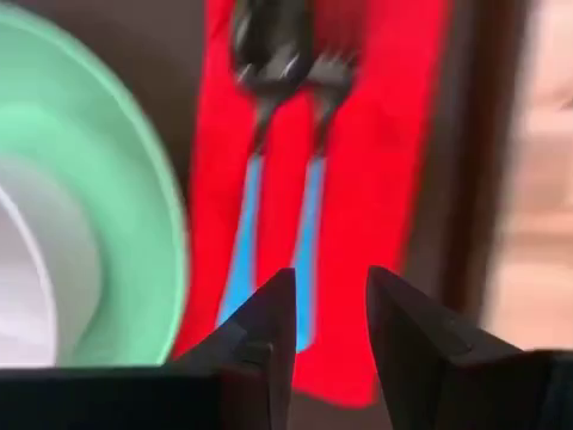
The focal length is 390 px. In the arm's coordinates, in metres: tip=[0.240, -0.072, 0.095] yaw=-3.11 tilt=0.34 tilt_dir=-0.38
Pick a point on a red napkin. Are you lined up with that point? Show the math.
Red napkin: pixel (382, 120)
Spot straight below the gripper: (371, 209)
Gap right in the image ≈ 0.003 m
Gap up in the image ≈ 0.046 m
Image right, in the arm's axes = (cos(yaw), sin(yaw)) = (cos(-3.11), sin(-3.11)) = (-1.000, -0.032)
Image up, in the arm's axes = (-sin(yaw), cos(yaw)) = (0.032, -1.000)
Move = gap right × image right + gap up × image up = 0.003 × (-1.000, -0.032) + 0.046 × (0.032, -1.000) = (-0.002, -0.046) m
Goal = tip + move = (0.240, -0.072) + (-0.002, -0.046) = (0.238, -0.118) m
Distance to move = √((-0.002)² + (-0.046)²) = 0.046 m
Lined up (within 0.02 m)? 0.046 ≥ 0.02, so no
